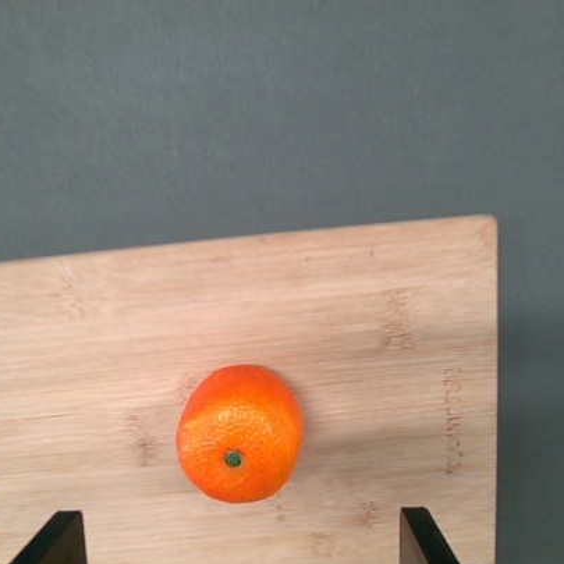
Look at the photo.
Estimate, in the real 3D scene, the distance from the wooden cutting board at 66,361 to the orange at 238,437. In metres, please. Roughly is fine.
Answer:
0.12
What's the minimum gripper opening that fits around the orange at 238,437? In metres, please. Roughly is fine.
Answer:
0.06
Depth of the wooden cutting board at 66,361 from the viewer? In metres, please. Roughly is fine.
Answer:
0.31
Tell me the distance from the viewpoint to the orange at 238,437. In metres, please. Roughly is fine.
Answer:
0.27
